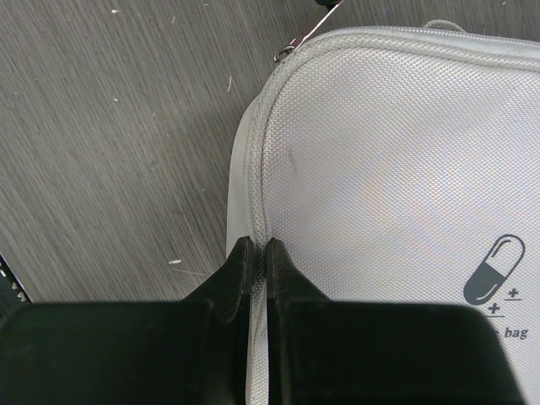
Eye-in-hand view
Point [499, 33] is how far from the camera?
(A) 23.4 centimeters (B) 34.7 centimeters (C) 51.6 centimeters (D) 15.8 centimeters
A

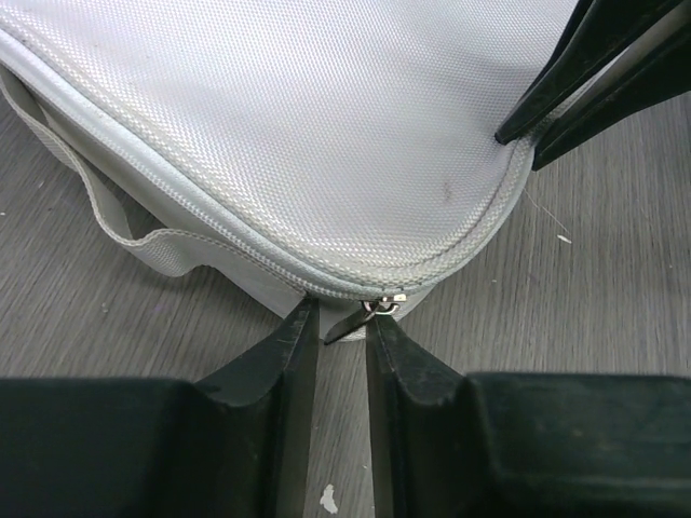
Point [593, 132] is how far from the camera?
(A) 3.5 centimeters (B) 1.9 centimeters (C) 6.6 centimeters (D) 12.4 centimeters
D

